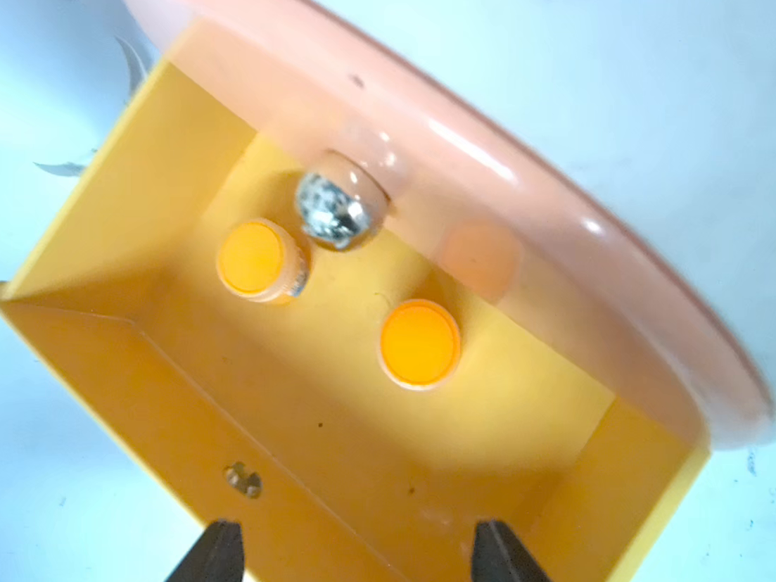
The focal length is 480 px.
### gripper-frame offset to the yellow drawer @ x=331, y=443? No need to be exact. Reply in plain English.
Shift 1 cm to the left, 7 cm down and 10 cm forward.

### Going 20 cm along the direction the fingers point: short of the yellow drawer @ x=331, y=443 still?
No.

